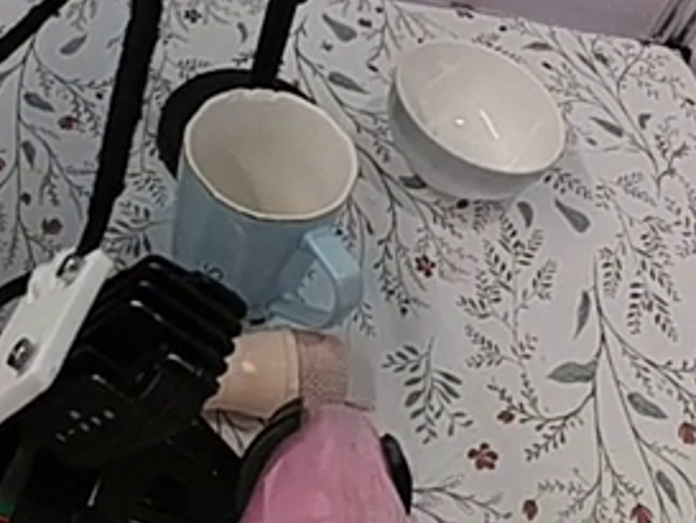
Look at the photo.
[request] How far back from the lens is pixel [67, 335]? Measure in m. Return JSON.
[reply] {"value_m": 0.155}
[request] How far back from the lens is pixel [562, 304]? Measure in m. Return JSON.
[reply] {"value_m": 0.528}
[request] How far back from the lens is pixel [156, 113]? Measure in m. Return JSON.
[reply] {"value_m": 0.527}
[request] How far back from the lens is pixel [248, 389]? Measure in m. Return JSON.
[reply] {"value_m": 0.407}
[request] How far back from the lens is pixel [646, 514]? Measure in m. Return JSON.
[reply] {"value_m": 0.458}
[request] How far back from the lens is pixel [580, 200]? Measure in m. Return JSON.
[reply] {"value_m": 0.585}
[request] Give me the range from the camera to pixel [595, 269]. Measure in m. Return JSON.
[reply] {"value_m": 0.552}
